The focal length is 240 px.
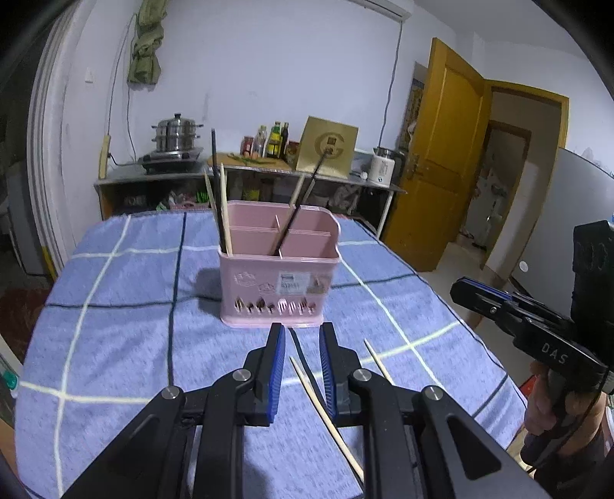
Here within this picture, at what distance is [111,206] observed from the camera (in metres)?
0.989

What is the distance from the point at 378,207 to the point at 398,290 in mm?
1278

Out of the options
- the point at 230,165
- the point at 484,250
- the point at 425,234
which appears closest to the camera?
the point at 230,165

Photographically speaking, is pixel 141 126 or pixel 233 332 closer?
pixel 233 332

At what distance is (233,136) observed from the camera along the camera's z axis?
1.338 meters

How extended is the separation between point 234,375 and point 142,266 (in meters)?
0.387

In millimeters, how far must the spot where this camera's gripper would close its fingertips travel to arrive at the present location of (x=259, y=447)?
153

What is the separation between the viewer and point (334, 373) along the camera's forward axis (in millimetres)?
80

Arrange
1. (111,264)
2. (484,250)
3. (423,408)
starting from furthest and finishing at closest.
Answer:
(484,250), (111,264), (423,408)

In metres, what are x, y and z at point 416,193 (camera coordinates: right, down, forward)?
(0.808, -0.540, 1.492)

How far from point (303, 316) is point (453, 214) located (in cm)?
201.3

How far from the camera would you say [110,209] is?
0.989 metres

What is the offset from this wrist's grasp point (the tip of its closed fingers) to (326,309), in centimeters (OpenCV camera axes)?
(3.5, 2.8, 23.3)

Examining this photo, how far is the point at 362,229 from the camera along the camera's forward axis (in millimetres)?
666

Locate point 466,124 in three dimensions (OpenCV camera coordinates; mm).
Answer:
(1261, -1115, 1243)

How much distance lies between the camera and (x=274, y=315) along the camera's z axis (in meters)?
0.312

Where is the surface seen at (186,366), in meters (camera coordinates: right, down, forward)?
(-0.136, 0.113, 0.232)

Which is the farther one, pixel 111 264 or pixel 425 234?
pixel 425 234

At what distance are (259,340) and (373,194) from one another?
1.671 m

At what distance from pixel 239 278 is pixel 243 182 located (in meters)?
1.318

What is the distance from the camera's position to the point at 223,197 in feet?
0.842

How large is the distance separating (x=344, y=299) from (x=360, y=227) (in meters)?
0.346

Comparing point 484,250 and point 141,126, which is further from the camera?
point 484,250

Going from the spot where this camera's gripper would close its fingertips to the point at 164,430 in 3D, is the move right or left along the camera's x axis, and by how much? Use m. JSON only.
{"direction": "left", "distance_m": 0.040}

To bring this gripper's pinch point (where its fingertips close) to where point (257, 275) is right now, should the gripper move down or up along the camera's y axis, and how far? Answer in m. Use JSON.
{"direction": "up", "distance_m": 0.027}

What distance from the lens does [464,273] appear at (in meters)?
2.255

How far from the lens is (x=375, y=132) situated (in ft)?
5.060
